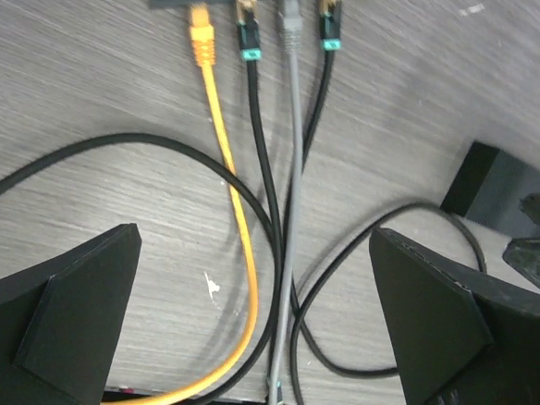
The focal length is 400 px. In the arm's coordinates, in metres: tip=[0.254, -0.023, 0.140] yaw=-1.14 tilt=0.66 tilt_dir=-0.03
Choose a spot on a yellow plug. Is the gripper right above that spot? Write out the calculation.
Yellow plug: pixel (202, 30)
Going straight down, the gripper lands at: (192, 160)
Error right in the image: about 0.007 m
Error up in the image: about 0.079 m
Image right, in the arm's axes = (cos(yaw), sin(yaw)) = (cos(-1.14), sin(-1.14)) = (0.418, -0.909)
Image up, in the arm's axes = (-sin(yaw), cos(yaw)) = (0.909, 0.418)
Move = error right * image right + error up * image up = 0.007 * (0.418, -0.909) + 0.079 * (0.909, 0.418) = (0.075, 0.027) m
New position = tip + move = (0.254, -0.023) + (0.075, 0.027) = (0.329, 0.004) m
Length of the move = sqrt(0.075^2 + 0.027^2) = 0.080 m
Lined up (within 0.02 m)? 0.080 >= 0.02, so no
